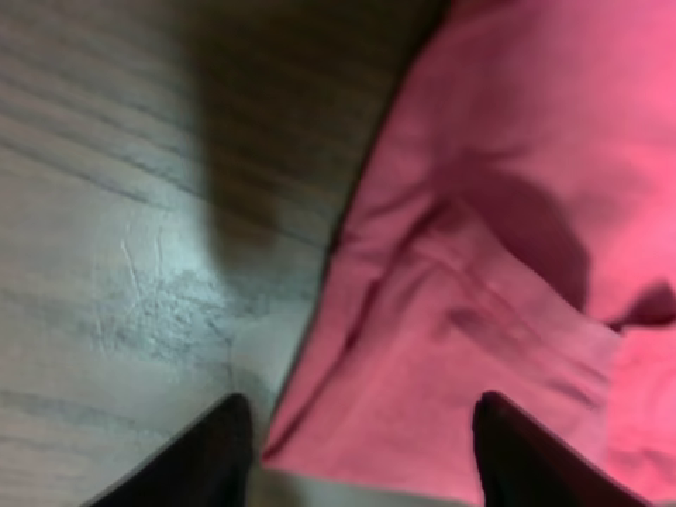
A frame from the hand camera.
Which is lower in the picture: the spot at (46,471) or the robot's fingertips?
the spot at (46,471)
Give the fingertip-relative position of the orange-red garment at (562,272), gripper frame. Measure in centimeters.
right: 6.6 / up: 0.1 / forward: 6.1
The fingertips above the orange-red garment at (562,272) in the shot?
no
